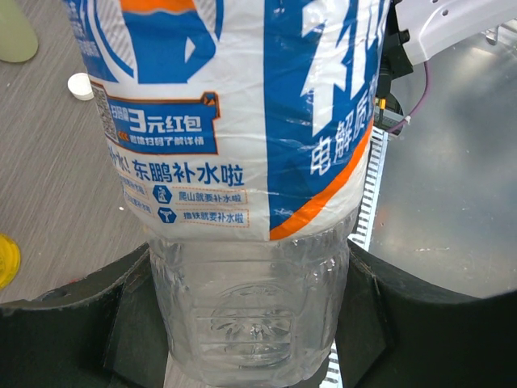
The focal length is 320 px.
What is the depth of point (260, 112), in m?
0.06
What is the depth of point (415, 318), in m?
0.06
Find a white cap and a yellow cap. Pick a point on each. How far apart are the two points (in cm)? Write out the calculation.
White cap: at (79, 86), depth ≈ 38.4 cm
Yellow cap: at (10, 250), depth ≈ 31.9 cm
Offset across the image ≈ 19.2 cm
Depth offset = 38.4 - 31.9 = 6.5 cm
Distance = √(offset across the image² + depth offset²) = √(19.2² + 6.5²) = 20.3 cm
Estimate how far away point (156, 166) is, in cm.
6.6
